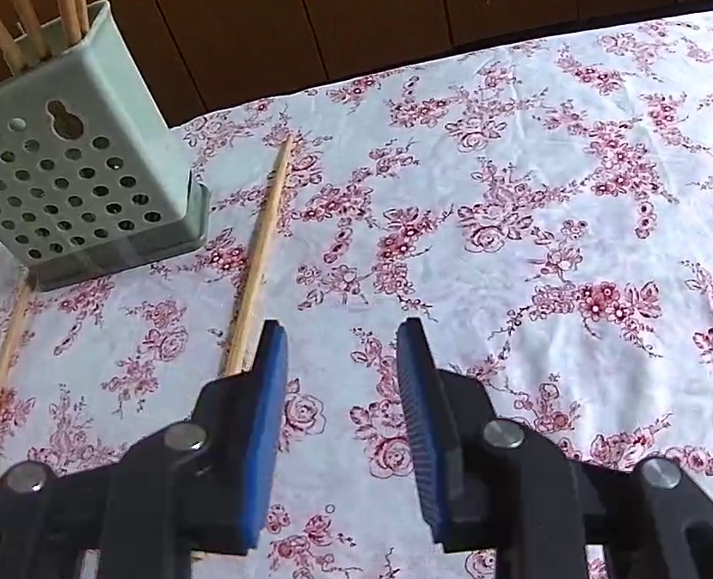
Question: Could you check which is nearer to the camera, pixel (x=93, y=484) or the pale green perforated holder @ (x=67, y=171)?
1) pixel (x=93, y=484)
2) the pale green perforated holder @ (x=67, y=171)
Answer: 1)

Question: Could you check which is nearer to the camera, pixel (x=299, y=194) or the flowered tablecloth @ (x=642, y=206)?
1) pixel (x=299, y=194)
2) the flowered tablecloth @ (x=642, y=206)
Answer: 2)

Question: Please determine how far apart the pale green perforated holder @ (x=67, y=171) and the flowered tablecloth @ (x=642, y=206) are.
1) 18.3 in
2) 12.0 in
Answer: 2)

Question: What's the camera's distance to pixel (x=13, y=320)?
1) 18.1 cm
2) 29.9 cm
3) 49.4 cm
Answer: 2)

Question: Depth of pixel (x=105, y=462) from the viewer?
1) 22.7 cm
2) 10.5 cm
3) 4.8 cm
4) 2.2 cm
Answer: 1)

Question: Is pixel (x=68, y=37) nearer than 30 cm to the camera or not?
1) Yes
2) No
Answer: 1)

